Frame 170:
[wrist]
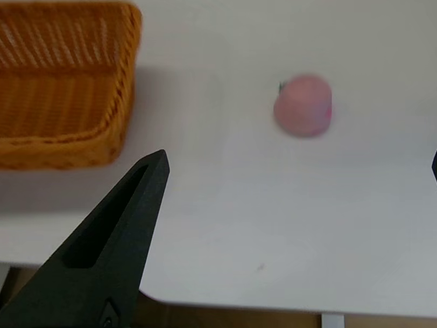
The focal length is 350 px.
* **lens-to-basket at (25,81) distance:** 18 inches
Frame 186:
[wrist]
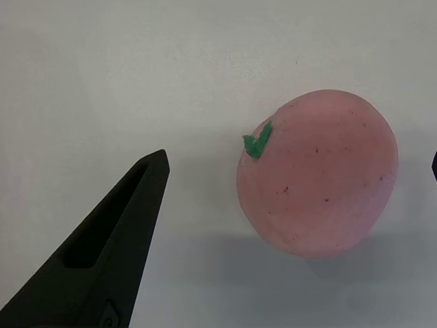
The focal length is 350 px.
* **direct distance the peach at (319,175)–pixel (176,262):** 4 inches
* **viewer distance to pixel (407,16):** 7 inches
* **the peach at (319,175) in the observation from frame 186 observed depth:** 6 inches
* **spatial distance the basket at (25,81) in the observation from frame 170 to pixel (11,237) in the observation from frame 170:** 8 inches
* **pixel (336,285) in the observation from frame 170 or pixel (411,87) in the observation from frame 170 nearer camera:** pixel (336,285) in the observation from frame 170
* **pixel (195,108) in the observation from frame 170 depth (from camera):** 16 inches
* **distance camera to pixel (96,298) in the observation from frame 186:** 3 inches
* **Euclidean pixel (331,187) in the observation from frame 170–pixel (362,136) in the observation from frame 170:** 3 inches
